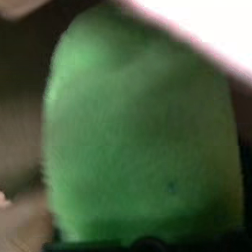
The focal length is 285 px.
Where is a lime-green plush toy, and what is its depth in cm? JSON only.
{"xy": [140, 138], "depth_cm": 6.0}
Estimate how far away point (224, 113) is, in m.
0.069
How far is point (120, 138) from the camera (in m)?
0.060
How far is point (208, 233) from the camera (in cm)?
6.2
